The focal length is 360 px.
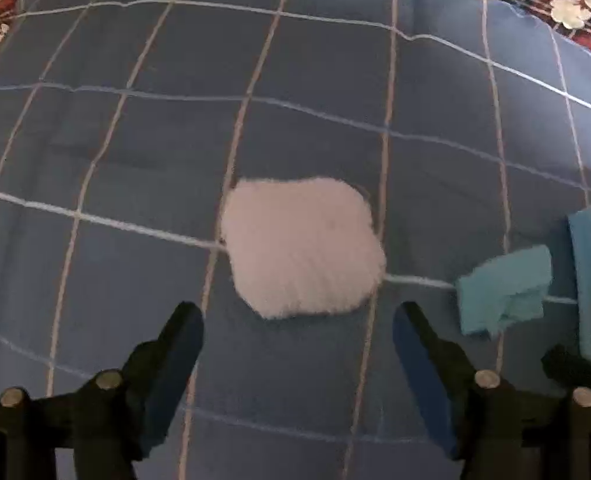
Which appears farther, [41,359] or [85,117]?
[85,117]

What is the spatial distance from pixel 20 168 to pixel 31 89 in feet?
0.238

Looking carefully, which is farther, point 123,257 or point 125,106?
point 125,106

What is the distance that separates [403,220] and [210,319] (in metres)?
0.120

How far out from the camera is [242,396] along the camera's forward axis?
0.173 metres

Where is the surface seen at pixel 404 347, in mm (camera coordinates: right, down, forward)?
(34, 34, 105)

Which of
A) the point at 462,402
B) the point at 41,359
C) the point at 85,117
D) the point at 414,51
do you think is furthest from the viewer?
the point at 414,51

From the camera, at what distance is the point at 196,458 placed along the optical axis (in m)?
0.164

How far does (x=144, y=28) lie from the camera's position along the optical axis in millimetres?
221

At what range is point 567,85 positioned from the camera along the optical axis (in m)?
0.236

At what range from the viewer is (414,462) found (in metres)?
0.169

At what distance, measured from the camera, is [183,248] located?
18.8cm

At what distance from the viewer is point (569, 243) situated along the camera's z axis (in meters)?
0.204

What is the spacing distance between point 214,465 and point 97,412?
0.131m

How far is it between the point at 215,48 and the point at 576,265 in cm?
30.0

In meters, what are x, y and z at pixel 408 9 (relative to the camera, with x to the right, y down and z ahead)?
(0.093, -0.187, 0.236)

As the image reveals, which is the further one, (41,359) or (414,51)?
(414,51)

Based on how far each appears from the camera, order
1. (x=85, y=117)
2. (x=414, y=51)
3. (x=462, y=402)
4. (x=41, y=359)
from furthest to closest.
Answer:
(x=414, y=51) → (x=85, y=117) → (x=41, y=359) → (x=462, y=402)

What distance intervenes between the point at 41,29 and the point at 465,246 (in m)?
0.390

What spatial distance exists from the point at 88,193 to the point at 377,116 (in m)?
0.188

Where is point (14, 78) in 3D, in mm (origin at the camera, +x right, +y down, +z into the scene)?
(-239, -131, 207)

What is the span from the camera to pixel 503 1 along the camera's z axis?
0.249 metres

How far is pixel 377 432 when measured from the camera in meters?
0.172
